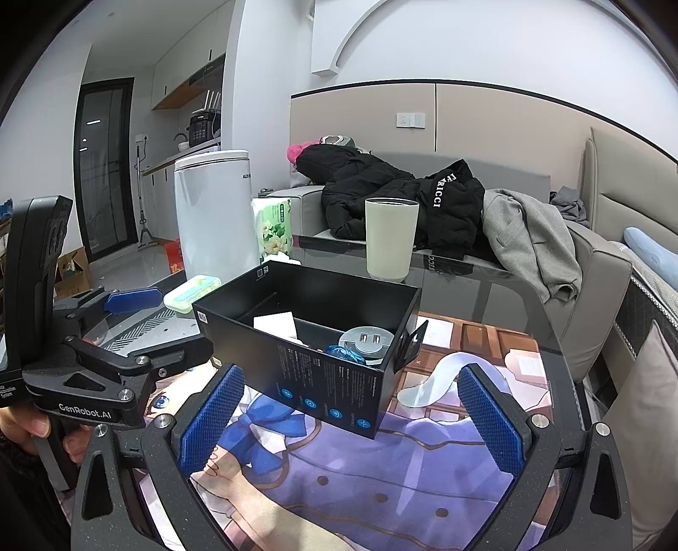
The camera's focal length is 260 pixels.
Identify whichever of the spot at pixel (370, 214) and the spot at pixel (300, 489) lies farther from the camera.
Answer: The spot at pixel (370, 214)
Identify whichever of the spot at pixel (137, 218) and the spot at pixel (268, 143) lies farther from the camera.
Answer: The spot at pixel (137, 218)
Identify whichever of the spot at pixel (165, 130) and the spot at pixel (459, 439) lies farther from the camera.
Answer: The spot at pixel (165, 130)
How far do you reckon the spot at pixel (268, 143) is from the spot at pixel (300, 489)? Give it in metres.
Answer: Approx. 1.803 metres
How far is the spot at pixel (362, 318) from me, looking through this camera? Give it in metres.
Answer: Approx. 0.271 metres
